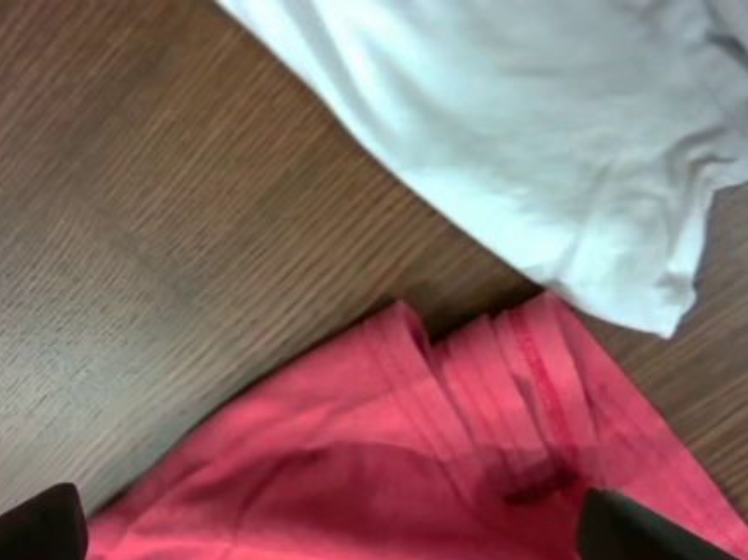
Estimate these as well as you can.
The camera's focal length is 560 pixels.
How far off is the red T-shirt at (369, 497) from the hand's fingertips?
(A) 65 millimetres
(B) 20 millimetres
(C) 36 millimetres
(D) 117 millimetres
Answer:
D
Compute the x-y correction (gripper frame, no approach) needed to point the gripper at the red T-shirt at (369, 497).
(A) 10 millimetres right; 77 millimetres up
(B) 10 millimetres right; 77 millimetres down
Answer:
B
